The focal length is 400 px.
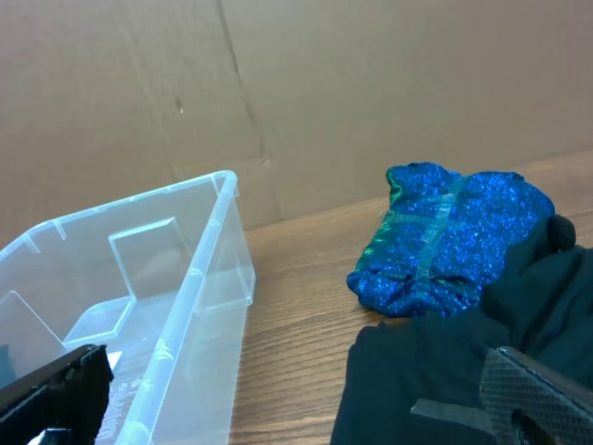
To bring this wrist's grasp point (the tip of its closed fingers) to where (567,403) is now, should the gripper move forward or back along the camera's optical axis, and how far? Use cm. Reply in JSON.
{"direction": "back", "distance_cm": 2.8}

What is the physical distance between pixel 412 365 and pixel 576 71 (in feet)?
1.68

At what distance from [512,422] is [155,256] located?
1.604 feet

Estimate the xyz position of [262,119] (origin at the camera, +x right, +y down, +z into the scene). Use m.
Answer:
(-0.051, -0.154, 0.597)

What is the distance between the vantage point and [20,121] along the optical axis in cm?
61.3

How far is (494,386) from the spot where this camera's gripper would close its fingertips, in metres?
0.04

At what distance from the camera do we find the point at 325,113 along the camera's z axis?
0.59 meters

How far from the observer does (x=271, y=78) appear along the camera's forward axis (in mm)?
573

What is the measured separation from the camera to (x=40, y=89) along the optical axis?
0.59m

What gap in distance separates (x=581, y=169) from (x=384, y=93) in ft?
0.92

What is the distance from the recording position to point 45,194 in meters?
0.66

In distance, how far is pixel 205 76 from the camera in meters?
0.58

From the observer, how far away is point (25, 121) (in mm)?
613

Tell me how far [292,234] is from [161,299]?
0.20 metres

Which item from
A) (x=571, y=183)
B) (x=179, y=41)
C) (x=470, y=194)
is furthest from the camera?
(x=179, y=41)

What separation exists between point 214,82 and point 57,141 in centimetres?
27.1

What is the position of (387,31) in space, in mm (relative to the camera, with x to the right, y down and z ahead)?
(124, -260, 542)

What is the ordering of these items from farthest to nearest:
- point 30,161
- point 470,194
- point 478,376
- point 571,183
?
point 30,161, point 571,183, point 470,194, point 478,376

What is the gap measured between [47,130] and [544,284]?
0.68 metres

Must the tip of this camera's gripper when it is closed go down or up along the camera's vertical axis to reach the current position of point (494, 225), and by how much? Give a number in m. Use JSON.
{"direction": "up", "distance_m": 0.031}

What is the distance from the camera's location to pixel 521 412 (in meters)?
0.08

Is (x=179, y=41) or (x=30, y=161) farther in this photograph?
(x=30, y=161)

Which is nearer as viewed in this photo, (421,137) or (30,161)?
(421,137)

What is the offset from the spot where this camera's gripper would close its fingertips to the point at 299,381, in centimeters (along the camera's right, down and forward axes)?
(0.3, 10.1, 24.6)

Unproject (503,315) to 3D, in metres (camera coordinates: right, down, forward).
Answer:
(0.145, 0.065, 0.279)

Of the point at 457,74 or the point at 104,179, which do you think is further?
the point at 104,179

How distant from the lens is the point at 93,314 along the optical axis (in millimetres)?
530
